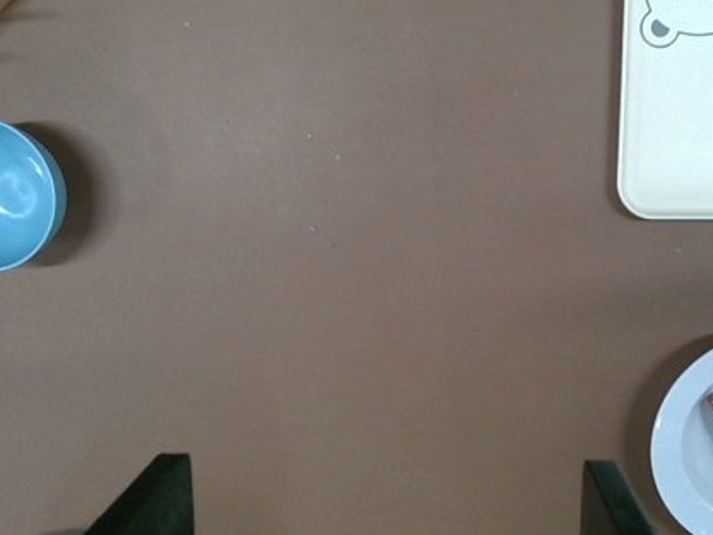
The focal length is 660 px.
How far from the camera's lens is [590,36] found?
0.572 m

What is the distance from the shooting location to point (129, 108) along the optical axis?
2.083ft

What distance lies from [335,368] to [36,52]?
1.327 feet

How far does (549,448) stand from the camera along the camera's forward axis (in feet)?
2.090

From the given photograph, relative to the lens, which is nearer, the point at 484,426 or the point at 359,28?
the point at 359,28

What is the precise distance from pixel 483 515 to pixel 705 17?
0.516 m

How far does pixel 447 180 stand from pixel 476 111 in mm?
68

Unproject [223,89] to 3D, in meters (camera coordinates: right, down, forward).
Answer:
(-0.121, -0.164, 0.621)

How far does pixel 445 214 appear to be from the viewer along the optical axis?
0.614 meters

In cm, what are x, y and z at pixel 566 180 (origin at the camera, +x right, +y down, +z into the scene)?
(19.5, -8.1, 59.5)

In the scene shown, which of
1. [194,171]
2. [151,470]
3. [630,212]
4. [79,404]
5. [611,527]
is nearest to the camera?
[611,527]

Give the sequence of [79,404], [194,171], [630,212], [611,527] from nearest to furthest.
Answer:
[611,527] → [630,212] → [194,171] → [79,404]

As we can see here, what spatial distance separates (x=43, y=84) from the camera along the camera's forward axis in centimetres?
64.1

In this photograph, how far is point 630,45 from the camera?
22.33 inches

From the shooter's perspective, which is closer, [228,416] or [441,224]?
[441,224]

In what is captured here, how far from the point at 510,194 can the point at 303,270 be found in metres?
0.208

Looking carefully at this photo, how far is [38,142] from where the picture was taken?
608 mm

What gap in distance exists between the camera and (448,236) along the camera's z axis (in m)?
0.617

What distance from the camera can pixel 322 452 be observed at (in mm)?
665

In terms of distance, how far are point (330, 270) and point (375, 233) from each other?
5.6cm

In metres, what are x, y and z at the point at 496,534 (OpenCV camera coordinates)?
(0.141, 0.267, 0.657)

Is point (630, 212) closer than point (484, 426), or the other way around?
point (630, 212)

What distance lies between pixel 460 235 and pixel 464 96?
0.418ft
